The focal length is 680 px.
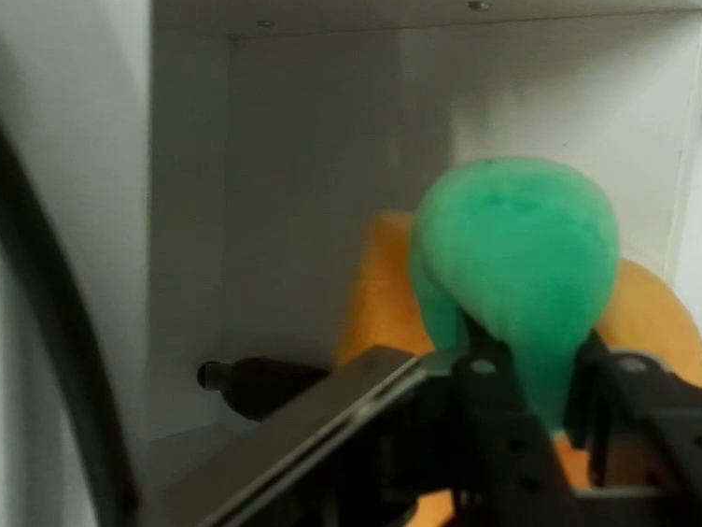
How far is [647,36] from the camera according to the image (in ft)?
0.72

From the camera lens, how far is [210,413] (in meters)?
0.42

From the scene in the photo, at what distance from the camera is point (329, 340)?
1.138ft

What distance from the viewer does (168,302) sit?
395mm

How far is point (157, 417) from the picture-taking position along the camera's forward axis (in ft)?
1.32

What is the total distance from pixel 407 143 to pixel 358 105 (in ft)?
0.12

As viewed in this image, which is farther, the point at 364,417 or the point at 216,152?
the point at 216,152

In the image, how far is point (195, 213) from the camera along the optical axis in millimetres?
396

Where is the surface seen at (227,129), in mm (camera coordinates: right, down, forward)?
(-70, -76, 398)

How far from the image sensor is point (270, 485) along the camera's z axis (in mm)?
100

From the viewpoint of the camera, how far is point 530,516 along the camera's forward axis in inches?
3.15

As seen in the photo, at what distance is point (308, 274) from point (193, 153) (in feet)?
0.32

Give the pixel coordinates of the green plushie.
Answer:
(516, 238)

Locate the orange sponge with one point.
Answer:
(651, 309)

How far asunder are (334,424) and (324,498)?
0.01 metres

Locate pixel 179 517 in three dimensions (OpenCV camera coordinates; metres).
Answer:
(-0.022, 0.033, 0.092)

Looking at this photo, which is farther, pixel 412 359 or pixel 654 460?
pixel 412 359

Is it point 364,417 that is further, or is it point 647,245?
point 647,245

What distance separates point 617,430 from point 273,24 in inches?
10.34
